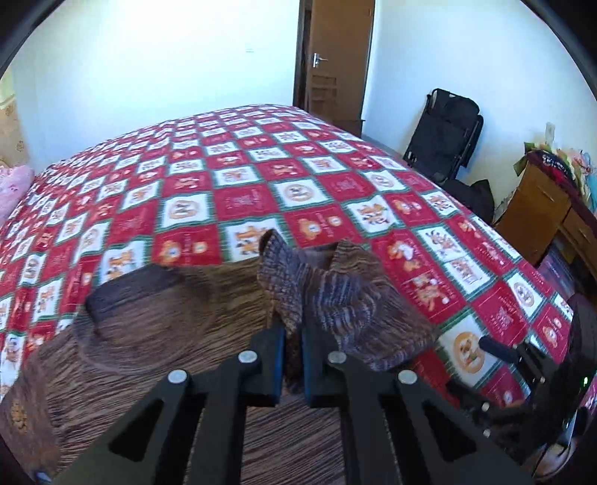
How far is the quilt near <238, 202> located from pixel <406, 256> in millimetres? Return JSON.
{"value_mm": 266}
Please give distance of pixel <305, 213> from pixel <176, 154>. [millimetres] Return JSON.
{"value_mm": 423}
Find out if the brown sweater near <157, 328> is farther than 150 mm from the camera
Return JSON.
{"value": true}
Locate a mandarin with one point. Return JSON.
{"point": null}
